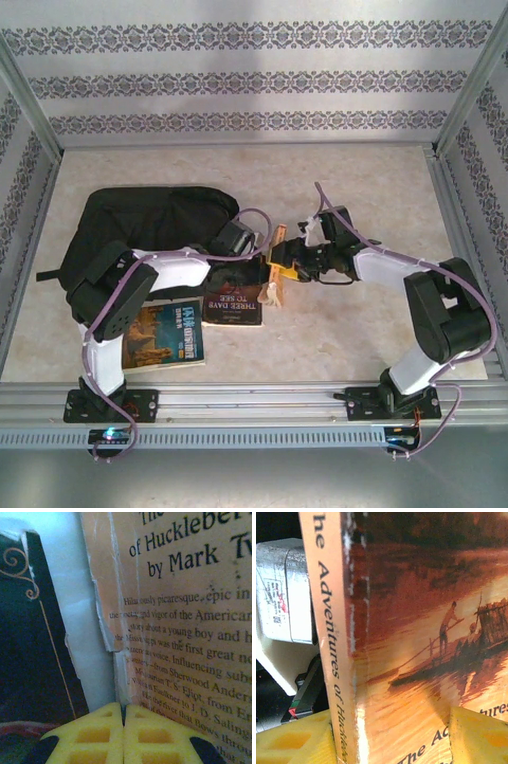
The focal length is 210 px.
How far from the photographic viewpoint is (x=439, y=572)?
2.44 inches

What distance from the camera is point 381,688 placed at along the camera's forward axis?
6.4 cm

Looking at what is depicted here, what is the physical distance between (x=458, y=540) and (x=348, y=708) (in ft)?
0.202

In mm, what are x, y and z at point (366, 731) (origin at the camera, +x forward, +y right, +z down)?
(66, -5, 30)

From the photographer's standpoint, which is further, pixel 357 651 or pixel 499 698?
pixel 499 698

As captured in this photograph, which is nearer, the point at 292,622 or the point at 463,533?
the point at 463,533

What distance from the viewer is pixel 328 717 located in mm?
81

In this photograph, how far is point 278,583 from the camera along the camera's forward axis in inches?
3.54

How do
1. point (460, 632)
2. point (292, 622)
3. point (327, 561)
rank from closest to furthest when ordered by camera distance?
1. point (327, 561)
2. point (460, 632)
3. point (292, 622)

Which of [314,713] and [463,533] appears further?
[314,713]

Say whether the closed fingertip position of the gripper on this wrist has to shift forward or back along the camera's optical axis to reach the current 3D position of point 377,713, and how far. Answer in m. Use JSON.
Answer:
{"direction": "back", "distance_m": 0.027}

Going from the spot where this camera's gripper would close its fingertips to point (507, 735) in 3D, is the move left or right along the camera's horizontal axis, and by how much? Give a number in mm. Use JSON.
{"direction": "right", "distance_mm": 35}

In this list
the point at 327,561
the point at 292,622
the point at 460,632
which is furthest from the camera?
the point at 292,622

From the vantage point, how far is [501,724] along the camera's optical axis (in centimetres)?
7.0

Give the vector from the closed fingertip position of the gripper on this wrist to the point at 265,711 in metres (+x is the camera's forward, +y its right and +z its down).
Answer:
(0.032, -0.075, 0.007)

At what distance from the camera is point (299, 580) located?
89 millimetres

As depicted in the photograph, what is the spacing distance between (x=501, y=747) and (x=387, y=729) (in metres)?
0.036

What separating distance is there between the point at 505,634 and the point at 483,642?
0.048 feet

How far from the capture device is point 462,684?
0.269ft

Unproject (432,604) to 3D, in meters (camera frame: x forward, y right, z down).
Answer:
(0.064, 0.016, -0.011)

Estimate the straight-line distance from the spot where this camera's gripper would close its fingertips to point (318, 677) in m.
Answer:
0.046

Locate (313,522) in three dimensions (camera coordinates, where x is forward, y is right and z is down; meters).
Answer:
(0.049, -0.016, -0.027)

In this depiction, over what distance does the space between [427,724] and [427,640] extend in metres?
0.035

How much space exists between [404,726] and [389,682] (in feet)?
0.069

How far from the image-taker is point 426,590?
0.062m

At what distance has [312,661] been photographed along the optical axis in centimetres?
13.5
